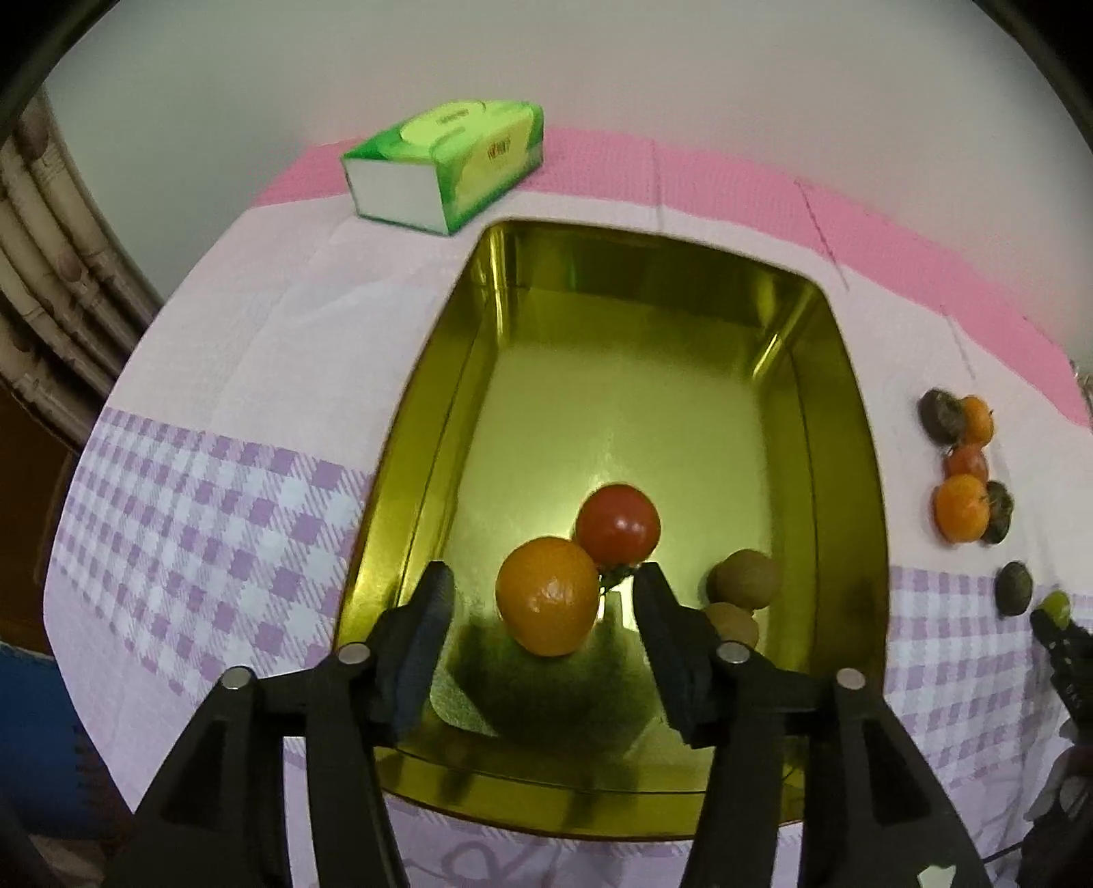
Suppose the red tomato at 616,519 slid a tiny bit right within the picture. Would its on-screen distance from the green tissue pack grow?
Yes.

Looking from the bottom of the picture upward, is the green tissue pack seen earlier than the red tomato at 616,519?
No.

If the arm must approach the green tissue pack from the side without crossing over the red tomato at 616,519 in the image, should it come from the right or left?
Left.

Moving sideways at a steady speed, the brown fruit at 745,580 would exit the picture slowest by heading which way, left or right?
Left.

From the camera's view, is it untrue that the brown fruit at 745,580 is not to the right of the orange at 548,580?
Yes.

Would the green tissue pack need a longer hook than the orange at 548,580 to pull it in to the camera?
Yes.

